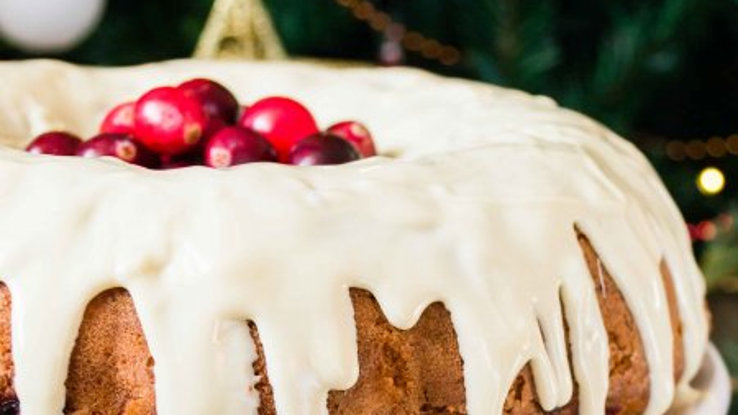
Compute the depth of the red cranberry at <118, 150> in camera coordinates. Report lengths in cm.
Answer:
Roughly 48.9 cm.
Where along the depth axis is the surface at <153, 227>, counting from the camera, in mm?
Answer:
The depth is 426 mm.
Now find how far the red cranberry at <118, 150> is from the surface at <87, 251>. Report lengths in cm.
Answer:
Approximately 6.9 cm.
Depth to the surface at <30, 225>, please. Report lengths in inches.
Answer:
Roughly 16.9 in from the viewpoint.
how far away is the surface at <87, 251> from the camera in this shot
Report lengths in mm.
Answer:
That's 426 mm.
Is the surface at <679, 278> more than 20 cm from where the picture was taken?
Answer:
Yep
